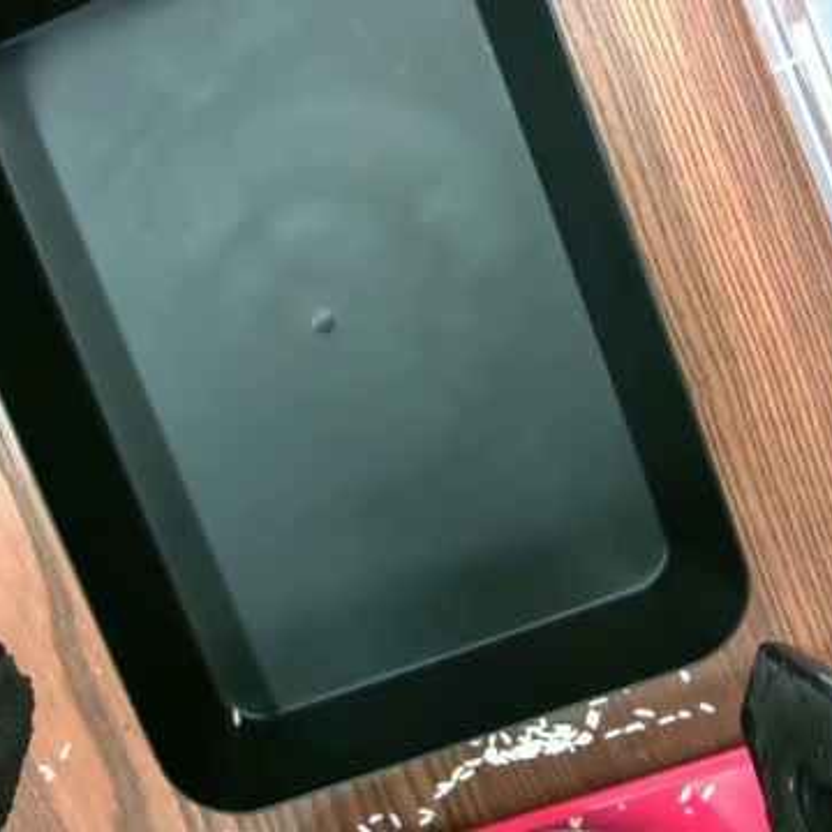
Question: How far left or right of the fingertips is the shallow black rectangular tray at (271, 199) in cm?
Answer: 3.9 centimeters to the left

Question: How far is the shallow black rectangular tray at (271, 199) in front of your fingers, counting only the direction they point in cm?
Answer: 18.8 centimeters

